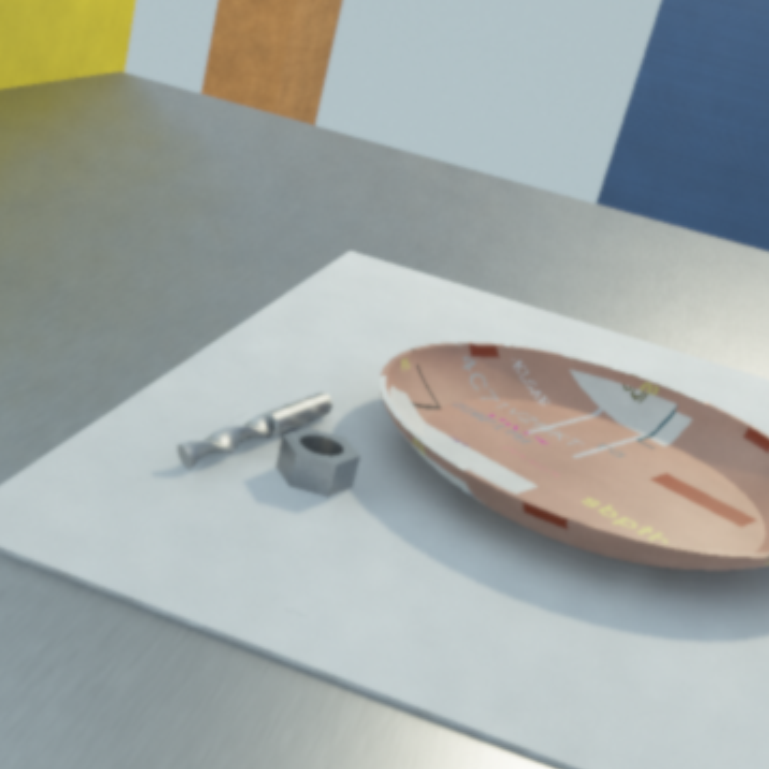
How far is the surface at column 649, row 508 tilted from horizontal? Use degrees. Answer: 0
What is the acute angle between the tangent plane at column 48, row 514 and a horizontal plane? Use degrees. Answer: 0
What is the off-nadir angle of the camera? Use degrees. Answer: 70
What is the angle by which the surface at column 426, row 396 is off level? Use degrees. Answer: 33
